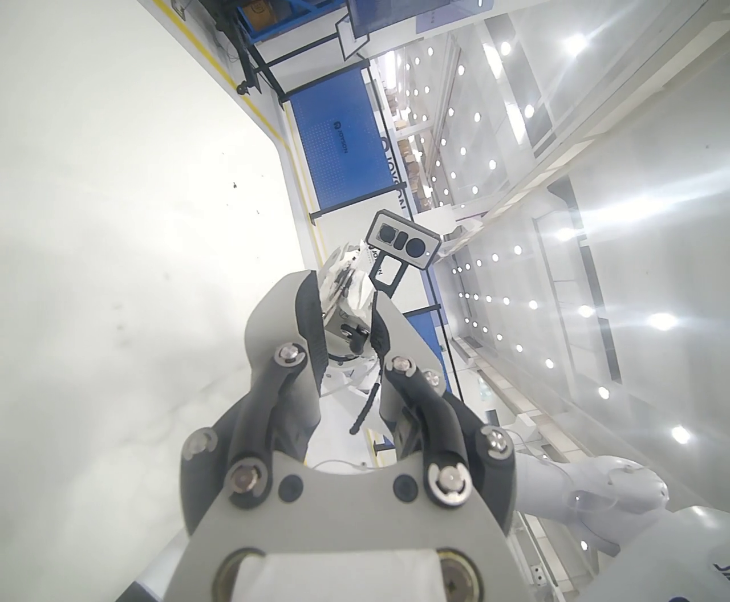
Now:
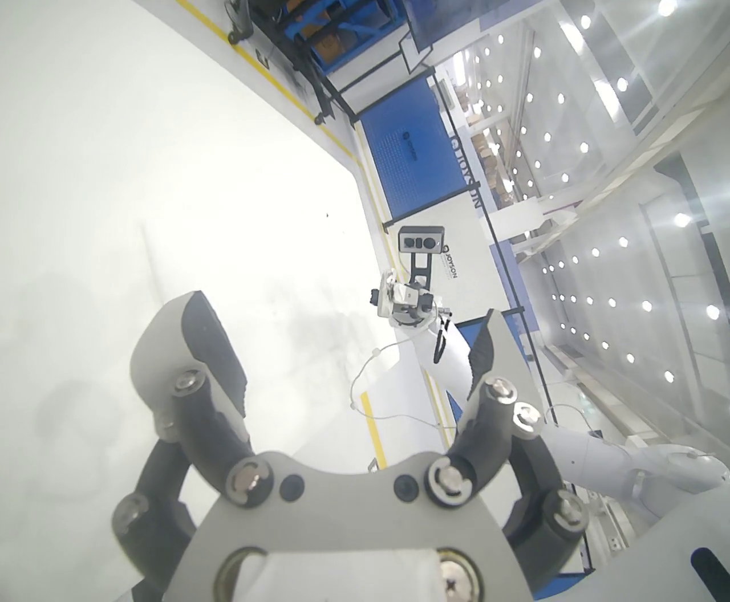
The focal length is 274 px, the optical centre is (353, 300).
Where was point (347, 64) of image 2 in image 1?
[278, 36]
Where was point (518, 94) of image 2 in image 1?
[441, 107]
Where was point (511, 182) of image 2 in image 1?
[430, 189]
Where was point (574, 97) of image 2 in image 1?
[488, 117]
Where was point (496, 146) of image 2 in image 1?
[419, 153]
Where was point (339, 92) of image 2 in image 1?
[267, 65]
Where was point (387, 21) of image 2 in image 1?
[325, 0]
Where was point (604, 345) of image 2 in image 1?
[499, 337]
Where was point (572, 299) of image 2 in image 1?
[475, 296]
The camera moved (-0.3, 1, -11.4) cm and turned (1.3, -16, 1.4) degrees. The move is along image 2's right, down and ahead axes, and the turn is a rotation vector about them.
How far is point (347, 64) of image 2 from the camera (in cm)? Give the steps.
In image 1: (278, 36)
Lens distortion: too large to triangulate
Depth by eye ≈ 264.2 cm
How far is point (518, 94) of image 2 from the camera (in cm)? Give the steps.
In image 1: (441, 107)
Lens distortion: too large to triangulate
Depth by eye ≈ 465.1 cm
